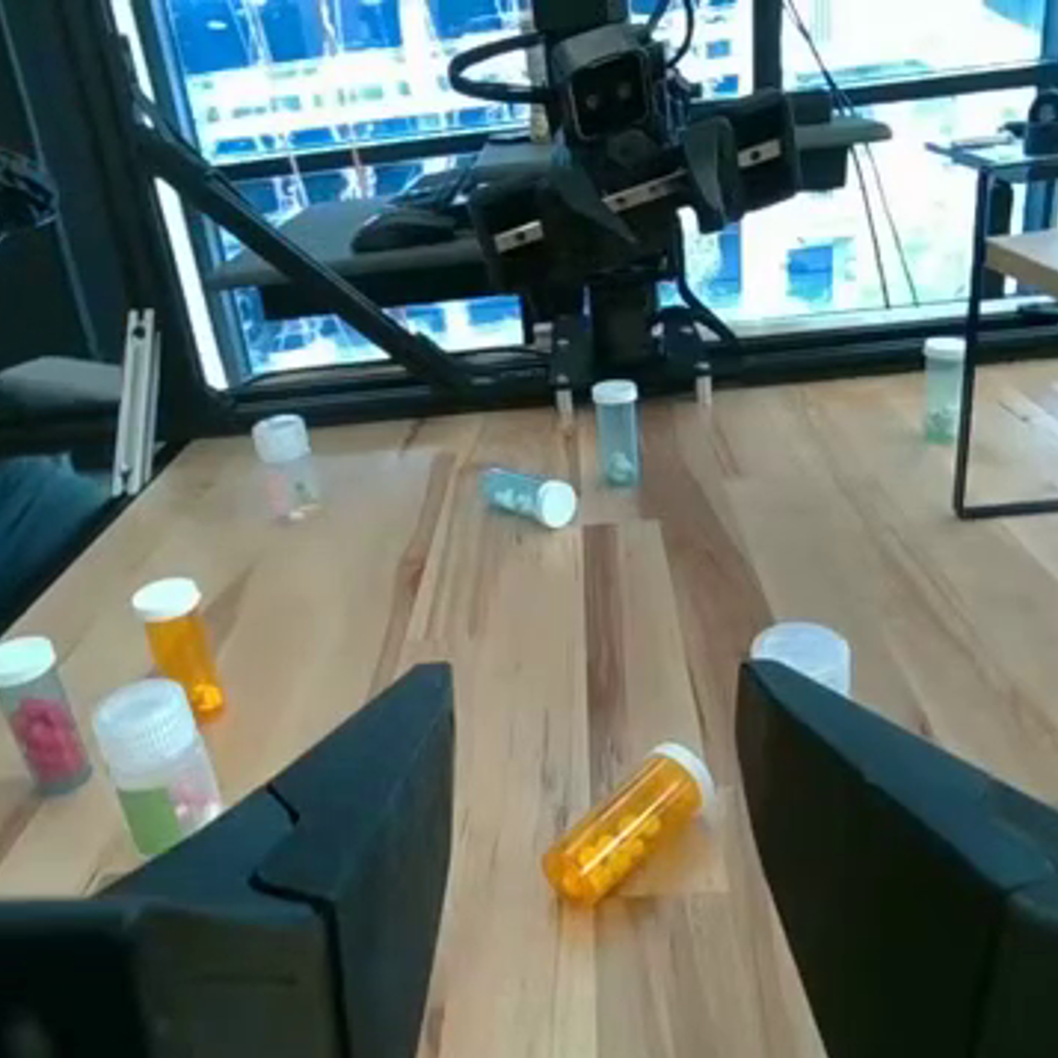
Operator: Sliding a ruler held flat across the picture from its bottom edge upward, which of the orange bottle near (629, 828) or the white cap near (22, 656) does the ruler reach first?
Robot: the orange bottle
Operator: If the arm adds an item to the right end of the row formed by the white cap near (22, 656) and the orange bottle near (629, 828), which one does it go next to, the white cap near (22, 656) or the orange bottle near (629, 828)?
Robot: the orange bottle
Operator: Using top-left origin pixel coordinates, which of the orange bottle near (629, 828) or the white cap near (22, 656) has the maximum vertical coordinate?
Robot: the orange bottle
